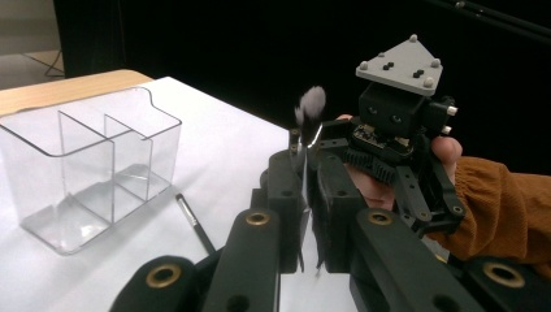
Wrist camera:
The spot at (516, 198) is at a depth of 27.1 centimeters.
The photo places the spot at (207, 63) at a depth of 108.5 centimeters.
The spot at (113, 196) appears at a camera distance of 24.0 centimeters.
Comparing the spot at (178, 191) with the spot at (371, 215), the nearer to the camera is the spot at (371, 215).
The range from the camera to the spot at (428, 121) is 20.7 centimeters.
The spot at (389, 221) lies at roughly 6.8 centimeters from the camera.
